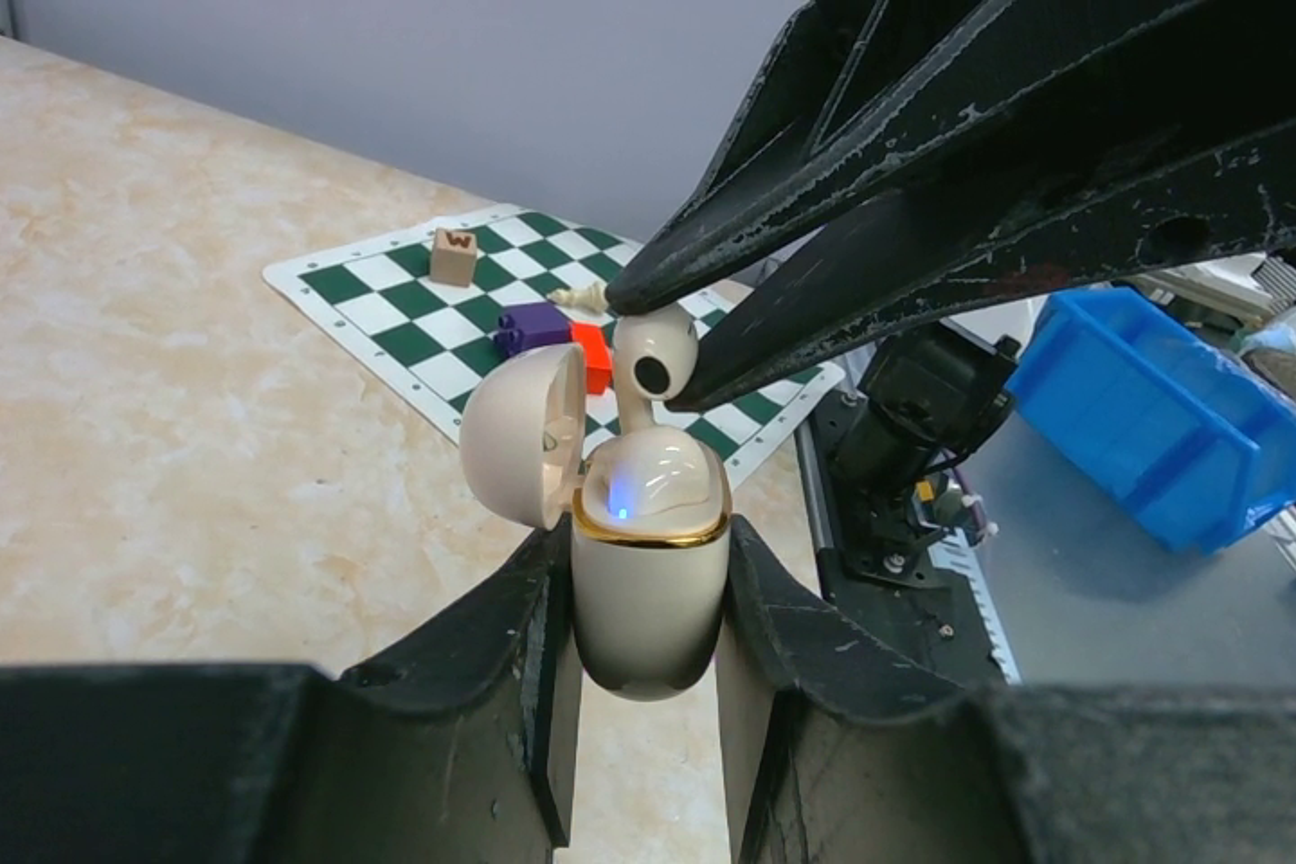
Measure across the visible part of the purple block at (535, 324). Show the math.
Real size ≈ 5.1 cm
Endpoints: (493, 335), (565, 317)
Apparent size = √((565 - 493)² + (335 - 317)²) = 74 px
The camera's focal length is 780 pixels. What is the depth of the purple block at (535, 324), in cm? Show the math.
Depth = focal length · real size / apparent size = 780 · 5.1 / 74 = 53.8 cm
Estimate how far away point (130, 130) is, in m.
0.59
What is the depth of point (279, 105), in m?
0.71
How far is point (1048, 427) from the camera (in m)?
0.72
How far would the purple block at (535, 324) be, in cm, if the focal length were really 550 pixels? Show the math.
Depth = focal length · real size / apparent size = 550 · 5.1 / 74 = 37.9 cm
